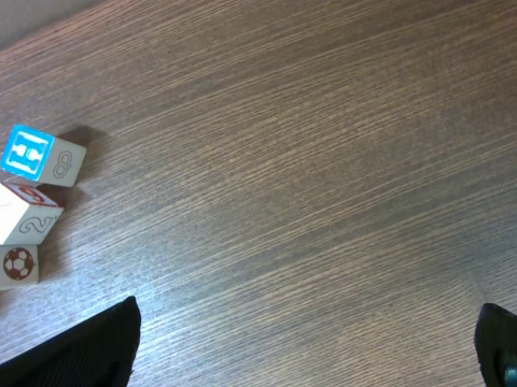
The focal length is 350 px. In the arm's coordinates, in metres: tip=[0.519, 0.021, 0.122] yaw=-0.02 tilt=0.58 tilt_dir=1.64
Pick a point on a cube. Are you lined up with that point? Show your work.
Cube: at (42, 157)
Going straight down, the gripper lands at: (320, 276)
Error right in the image ≈ -0.173 m
Error up in the image ≈ 0.074 m
Image right, in the arm's axes = (cos(yaw), sin(yaw)) = (cos(-0.02), sin(-0.02)) = (1.000, -0.020)
Image up, in the arm's axes = (-sin(yaw), cos(yaw)) = (0.020, 1.000)
Move = error right × image right + error up × image up = -0.173 × (1.000, -0.020) + 0.074 × (0.020, 1.000) = (-0.172, 0.077) m
Target = tip + move = (0.519, 0.021) + (-0.172, 0.077) = (0.347, 0.098) m
Length of the move = √((-0.172)² + 0.077²) = 0.188 m
Lined up (within 0.02 m)? 0.188 ≥ 0.02, so no
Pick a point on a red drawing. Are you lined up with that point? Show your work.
Red drawing: at (17, 262)
Going straight down, the gripper lands at: (320, 276)
Error right in the image ≈ -0.195 m
Error up in the image ≈ 0.007 m
Image right, in the arm's axes = (cos(yaw), sin(yaw)) = (cos(-0.02), sin(-0.02)) = (1.000, -0.020)
Image up, in the arm's axes = (-sin(yaw), cos(yaw)) = (0.020, 1.000)
Move = error right × image right + error up × image up = -0.195 × (1.000, -0.020) + 0.007 × (0.020, 1.000) = (-0.195, 0.011) m
Target = tip + move = (0.519, 0.021) + (-0.195, 0.011) = (0.324, 0.032) m
Length of the move = √((-0.195)² + 0.011²) = 0.195 m
Lined up (within 0.02 m)? 0.195 ≥ 0.02, so no
